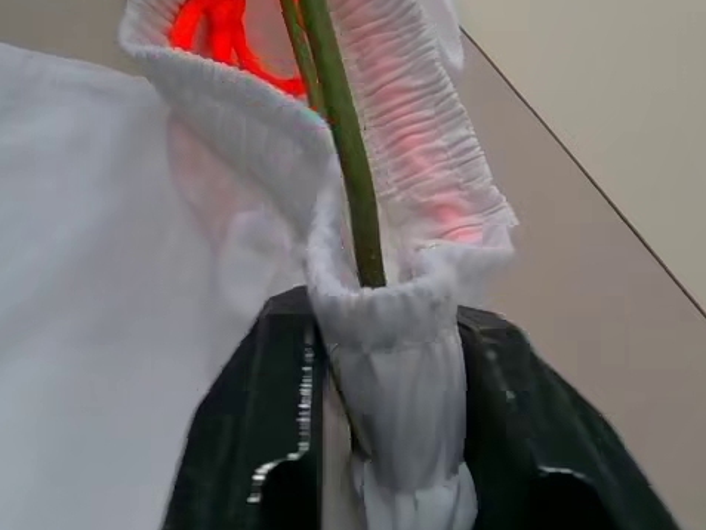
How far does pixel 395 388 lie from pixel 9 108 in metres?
0.253

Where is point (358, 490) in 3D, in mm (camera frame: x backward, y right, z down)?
(-75, 1, 29)

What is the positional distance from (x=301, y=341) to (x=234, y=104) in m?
0.051

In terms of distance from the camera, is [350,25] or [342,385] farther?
[350,25]

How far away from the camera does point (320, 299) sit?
70mm

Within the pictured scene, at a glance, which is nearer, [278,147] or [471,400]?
[471,400]

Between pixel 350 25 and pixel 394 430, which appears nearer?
pixel 394 430

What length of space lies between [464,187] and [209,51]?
0.218ft

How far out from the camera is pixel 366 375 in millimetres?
69

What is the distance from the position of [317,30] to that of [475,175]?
3.7cm

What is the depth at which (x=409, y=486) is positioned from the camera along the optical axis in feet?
0.237

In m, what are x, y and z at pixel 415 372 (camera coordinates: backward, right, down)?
(-0.069, 0.007, 0.013)

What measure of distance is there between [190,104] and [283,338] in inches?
2.28

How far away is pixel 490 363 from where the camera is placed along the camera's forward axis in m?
0.068

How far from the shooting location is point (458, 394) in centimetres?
7.1

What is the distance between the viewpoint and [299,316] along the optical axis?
0.241 ft

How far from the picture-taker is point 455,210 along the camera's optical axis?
0.101m

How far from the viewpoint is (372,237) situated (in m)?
0.087

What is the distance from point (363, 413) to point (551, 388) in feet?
0.072

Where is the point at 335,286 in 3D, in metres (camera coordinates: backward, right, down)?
(-0.071, -0.002, 0.003)

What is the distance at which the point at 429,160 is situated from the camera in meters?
0.104
